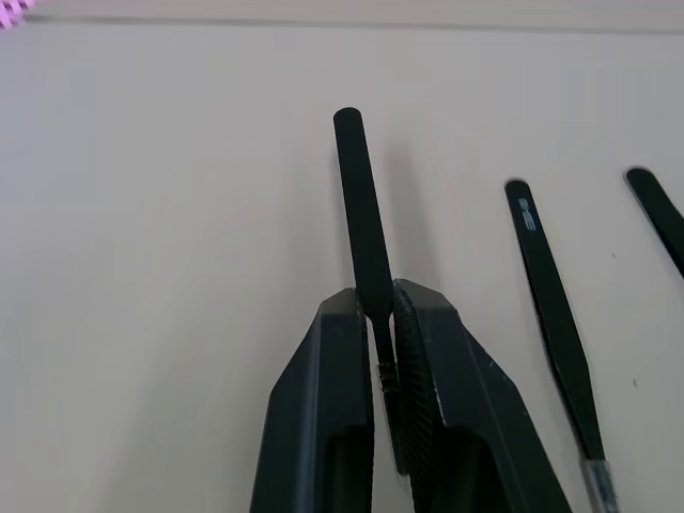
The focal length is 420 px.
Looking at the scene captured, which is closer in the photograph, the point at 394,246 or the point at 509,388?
the point at 509,388

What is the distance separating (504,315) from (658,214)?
6.0 cm

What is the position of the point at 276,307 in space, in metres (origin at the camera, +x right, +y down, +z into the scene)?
(-0.016, 0.013, 0.104)

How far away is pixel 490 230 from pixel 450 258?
1.5 centimetres

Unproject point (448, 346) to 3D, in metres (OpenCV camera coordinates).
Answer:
(0.018, 0.015, 0.069)

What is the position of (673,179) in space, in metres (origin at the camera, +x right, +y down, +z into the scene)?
(0.101, -0.023, 0.126)

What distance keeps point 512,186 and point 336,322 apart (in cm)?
7.9

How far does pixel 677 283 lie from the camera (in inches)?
4.36

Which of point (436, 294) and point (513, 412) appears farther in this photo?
point (436, 294)

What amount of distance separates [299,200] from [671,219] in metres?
0.108

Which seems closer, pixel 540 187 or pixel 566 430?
pixel 566 430

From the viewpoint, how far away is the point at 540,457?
5.6 centimetres

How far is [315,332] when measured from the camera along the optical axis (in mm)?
73

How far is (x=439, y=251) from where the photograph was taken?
114 mm

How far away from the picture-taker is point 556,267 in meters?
0.113

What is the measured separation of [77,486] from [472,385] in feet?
0.263

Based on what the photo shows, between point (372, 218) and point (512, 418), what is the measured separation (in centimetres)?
5.8

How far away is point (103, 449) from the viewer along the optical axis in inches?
3.46

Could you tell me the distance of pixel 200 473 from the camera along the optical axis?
84 millimetres

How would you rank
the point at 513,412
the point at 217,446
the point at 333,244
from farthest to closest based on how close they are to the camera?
the point at 333,244
the point at 217,446
the point at 513,412

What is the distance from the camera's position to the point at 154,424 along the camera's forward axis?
0.091 metres

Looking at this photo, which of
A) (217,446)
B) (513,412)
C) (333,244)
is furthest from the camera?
(333,244)

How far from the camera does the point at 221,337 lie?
0.101 m
